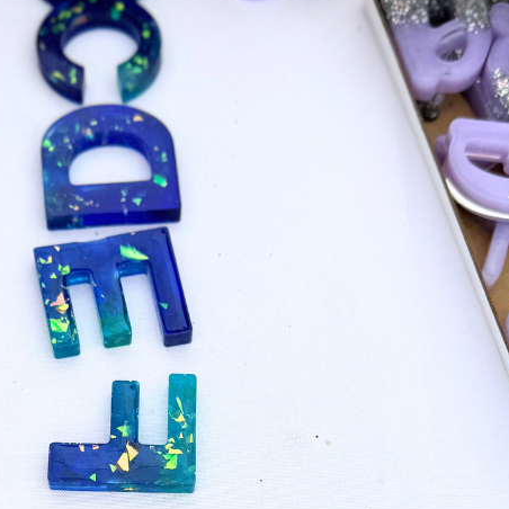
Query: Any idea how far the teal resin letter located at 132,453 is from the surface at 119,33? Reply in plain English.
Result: Measured in 3D, the distance from the teal resin letter located at 132,453 to the surface at 119,33 is 145 millimeters.
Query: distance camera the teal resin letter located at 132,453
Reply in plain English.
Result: The depth of the teal resin letter located at 132,453 is 378 millimeters.
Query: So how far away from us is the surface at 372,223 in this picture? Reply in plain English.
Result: The range from the camera to the surface at 372,223 is 422 millimeters.
